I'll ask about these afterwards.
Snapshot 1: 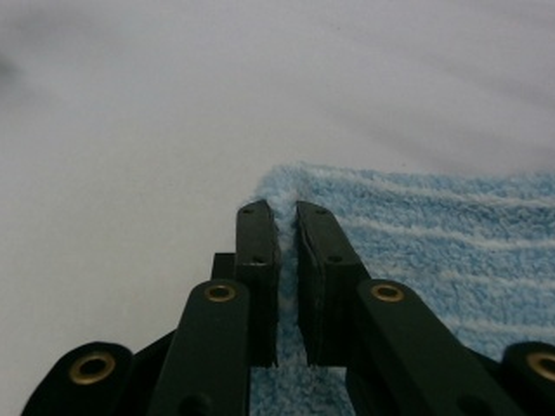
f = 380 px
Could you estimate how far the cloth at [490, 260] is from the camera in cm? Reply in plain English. The camera is separated from the cloth at [490, 260] by 13.7 cm.
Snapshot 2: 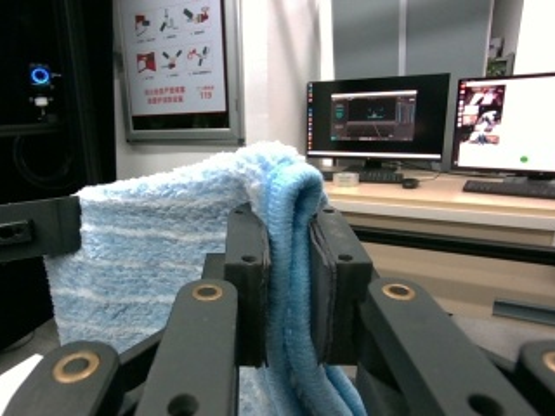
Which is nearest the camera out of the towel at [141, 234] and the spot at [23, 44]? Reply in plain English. Measured from the camera, the closer of the towel at [141, 234] and the spot at [23, 44] is the towel at [141, 234].
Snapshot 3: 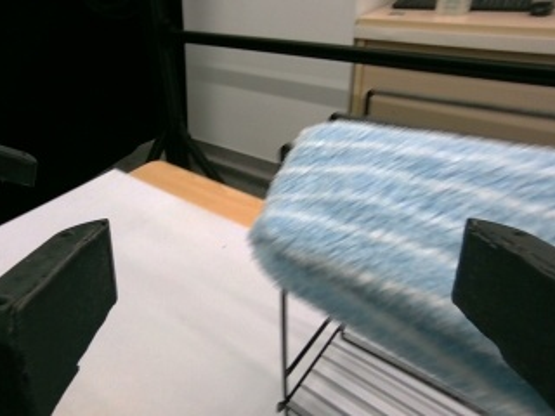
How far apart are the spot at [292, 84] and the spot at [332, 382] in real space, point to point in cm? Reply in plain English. A string stretched from the spot at [292, 84] to the spot at [332, 382] would measure 143.2 cm.
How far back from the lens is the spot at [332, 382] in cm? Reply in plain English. In this image, the depth of the spot at [332, 382] is roughly 36.3 cm.
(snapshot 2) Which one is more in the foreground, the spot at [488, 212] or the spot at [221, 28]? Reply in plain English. Checking the spot at [488, 212] against the spot at [221, 28], the one with less depth is the spot at [488, 212].
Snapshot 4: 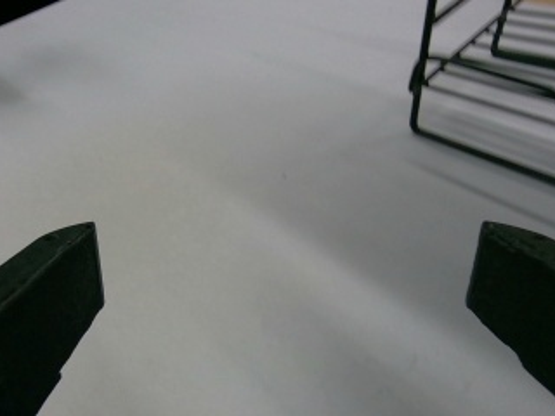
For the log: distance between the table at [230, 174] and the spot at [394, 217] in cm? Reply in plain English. The table at [230, 174] and the spot at [394, 217] sit about 9.9 cm from each other.
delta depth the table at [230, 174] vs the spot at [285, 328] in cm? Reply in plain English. Measured from the camera, the table at [230, 174] sits behind the spot at [285, 328] by 6.9 cm.
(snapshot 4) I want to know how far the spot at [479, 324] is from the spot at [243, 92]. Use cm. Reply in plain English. The distance separating the spot at [479, 324] and the spot at [243, 92] is roughly 22.0 cm.
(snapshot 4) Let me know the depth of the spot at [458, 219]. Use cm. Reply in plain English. In camera coordinates, the spot at [458, 219] has a depth of 19.1 cm.
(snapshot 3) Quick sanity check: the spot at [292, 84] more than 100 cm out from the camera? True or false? true
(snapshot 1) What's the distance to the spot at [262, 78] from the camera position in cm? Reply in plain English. The depth of the spot at [262, 78] is 22.4 cm.
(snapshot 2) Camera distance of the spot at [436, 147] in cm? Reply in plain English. Looking through the camera, the spot at [436, 147] is about 163.6 cm away.
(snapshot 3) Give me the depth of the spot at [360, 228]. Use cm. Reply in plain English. Relative to the camera, the spot at [360, 228] sits at a depth of 15.6 cm.
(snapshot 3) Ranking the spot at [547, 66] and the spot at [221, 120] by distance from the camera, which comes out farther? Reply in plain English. Comparing how far the spot at [547, 66] and the spot at [221, 120] are from the camera, the farther is the spot at [221, 120].
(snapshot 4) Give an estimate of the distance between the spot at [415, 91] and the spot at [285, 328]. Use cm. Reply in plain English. The Euclidean distance from the spot at [415, 91] to the spot at [285, 328] measures 14.4 cm.
